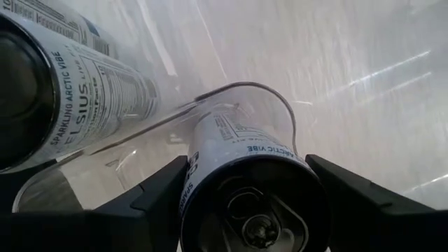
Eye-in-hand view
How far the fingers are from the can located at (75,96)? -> 8.0 cm
